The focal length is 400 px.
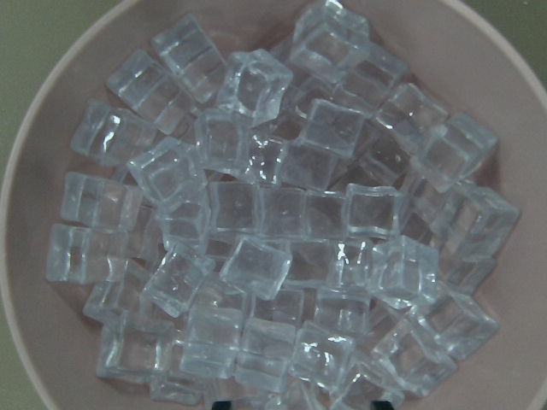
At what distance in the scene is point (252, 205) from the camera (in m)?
0.18

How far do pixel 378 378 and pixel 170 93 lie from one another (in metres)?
0.15

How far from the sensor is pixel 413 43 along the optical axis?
15.9 cm

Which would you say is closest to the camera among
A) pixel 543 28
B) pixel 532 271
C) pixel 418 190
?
pixel 532 271

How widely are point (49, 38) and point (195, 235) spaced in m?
0.16

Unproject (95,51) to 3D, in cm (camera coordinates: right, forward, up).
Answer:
(-6.4, 14.3, 5.6)

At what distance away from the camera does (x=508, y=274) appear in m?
0.17

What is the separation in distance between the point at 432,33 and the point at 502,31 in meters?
0.11

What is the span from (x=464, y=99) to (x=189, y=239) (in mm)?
131

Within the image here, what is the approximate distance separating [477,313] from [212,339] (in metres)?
0.11

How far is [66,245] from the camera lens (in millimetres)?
160

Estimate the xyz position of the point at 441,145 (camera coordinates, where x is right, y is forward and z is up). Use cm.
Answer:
(7.0, 16.6, 2.6)

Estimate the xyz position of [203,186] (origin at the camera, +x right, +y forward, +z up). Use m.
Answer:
(-0.031, 0.178, 0.009)

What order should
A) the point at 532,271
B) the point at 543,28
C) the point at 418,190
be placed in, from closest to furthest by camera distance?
the point at 532,271
the point at 418,190
the point at 543,28

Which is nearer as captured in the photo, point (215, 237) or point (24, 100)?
point (215, 237)

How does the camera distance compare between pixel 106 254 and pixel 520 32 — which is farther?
pixel 520 32

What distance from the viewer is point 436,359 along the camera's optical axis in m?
0.17

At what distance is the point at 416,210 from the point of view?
0.602 feet

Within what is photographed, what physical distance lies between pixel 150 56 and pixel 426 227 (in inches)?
5.48

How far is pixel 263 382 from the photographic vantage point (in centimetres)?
16.9

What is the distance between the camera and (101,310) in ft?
0.55

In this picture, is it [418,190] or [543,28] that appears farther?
[543,28]

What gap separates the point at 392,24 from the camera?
155mm
